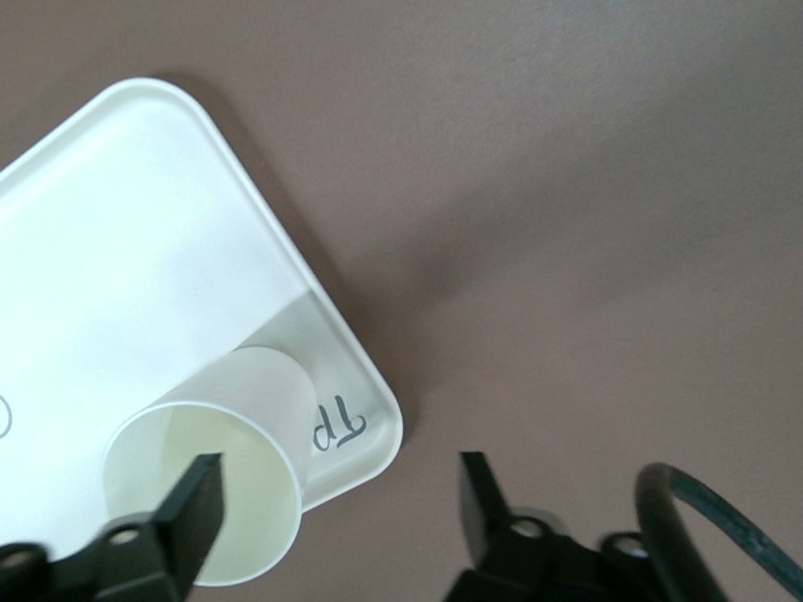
| sideways move to the cup | left 0.033 meters |
| required vertical gripper shift to the tray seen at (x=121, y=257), wrist frame | up 0.060 meters |
| end effector lateral offset to the tray | left 0.111 meters |
| forward gap from fingertips along the approach axis to the tray | 0.096 meters |
| distance from camera to the cup | 0.177 meters |
| Wrist image vertical direction from the gripper axis for the cup | up |
